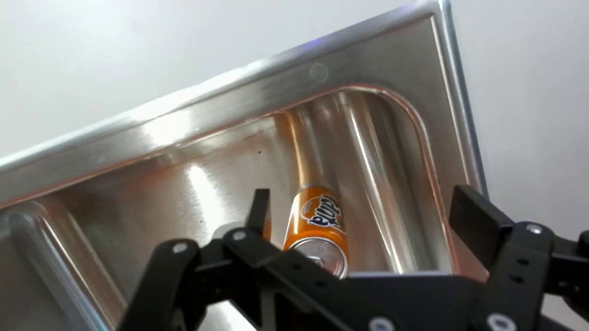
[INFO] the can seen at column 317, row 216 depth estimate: 12 inches
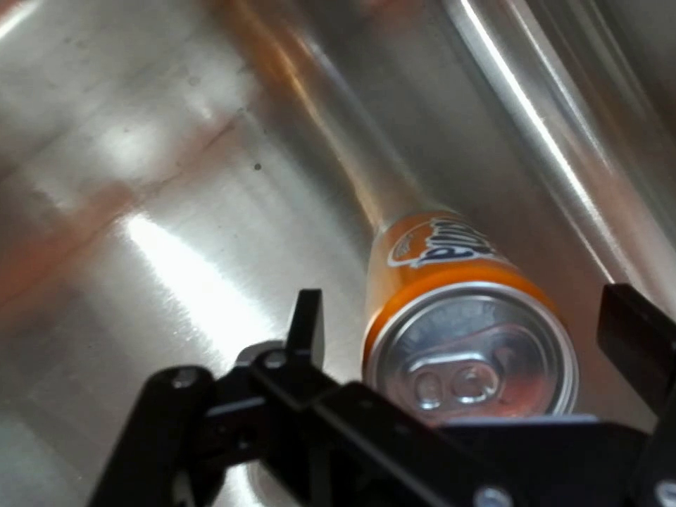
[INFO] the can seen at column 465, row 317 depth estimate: 5 inches
